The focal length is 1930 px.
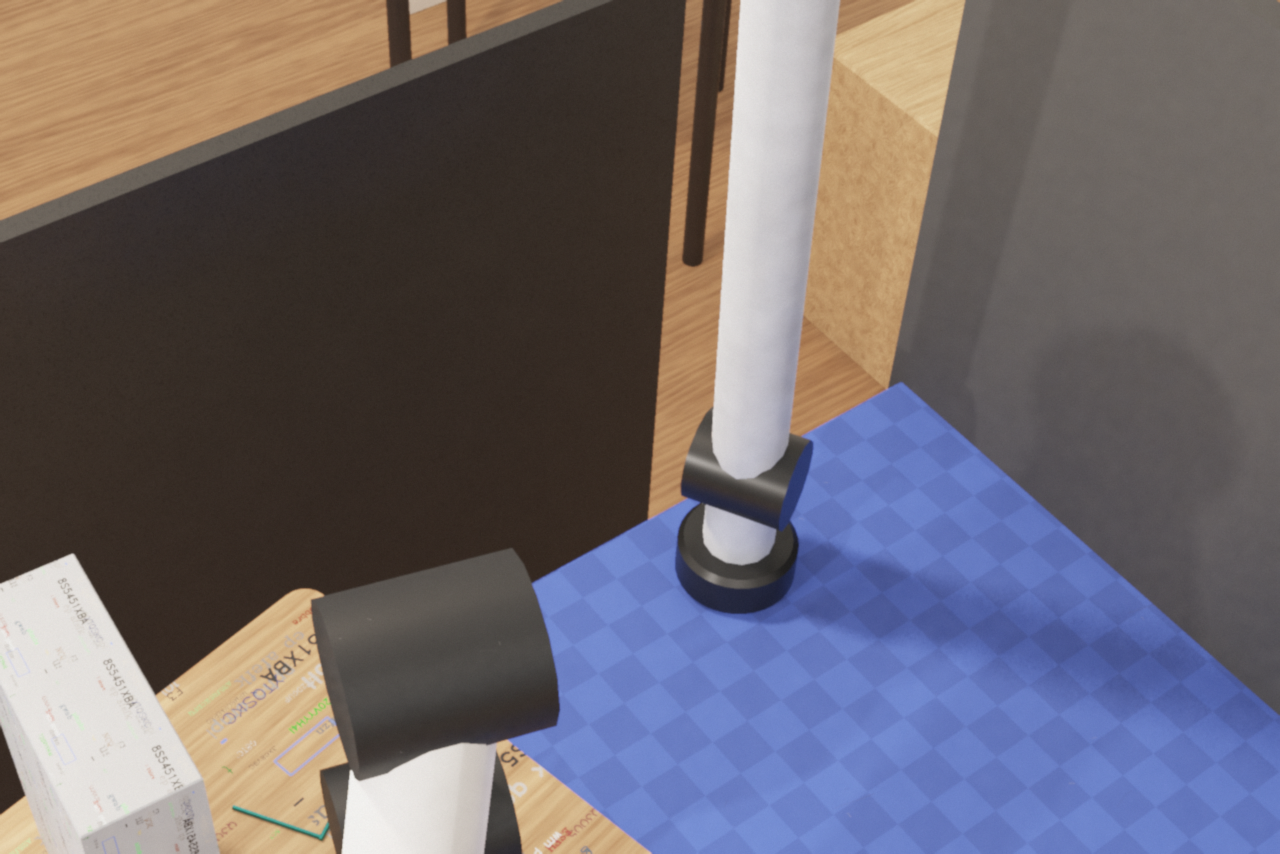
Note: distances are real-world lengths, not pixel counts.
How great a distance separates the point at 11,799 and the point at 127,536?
278 mm

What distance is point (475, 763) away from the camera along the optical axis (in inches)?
31.65

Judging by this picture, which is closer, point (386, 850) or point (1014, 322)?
point (386, 850)

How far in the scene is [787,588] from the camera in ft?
4.18

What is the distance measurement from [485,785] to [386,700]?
72 mm

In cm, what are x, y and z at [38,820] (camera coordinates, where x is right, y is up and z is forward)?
(-33.9, -22.2, 108.7)

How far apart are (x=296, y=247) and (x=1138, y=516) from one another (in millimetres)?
615

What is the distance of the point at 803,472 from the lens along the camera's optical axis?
48.04 inches

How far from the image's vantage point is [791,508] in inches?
48.11

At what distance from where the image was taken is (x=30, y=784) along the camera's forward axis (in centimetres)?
102.8

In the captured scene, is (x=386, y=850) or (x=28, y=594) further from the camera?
(x=28, y=594)

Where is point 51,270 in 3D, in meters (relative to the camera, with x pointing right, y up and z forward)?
(-0.384, 0.102, 1.257)

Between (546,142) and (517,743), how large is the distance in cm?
50.3

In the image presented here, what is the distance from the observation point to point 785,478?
118.2cm

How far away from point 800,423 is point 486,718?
1.61 metres

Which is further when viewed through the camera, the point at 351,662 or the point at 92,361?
the point at 92,361

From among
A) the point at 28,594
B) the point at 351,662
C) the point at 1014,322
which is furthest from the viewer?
the point at 1014,322

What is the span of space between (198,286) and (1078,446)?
24.17 inches

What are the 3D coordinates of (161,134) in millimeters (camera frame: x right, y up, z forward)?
(-670, 410, 2700)

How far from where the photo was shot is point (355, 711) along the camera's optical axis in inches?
30.18

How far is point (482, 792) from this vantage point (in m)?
0.81

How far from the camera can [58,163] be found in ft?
8.69

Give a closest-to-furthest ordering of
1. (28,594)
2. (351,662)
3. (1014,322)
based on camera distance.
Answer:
(351,662) < (28,594) < (1014,322)
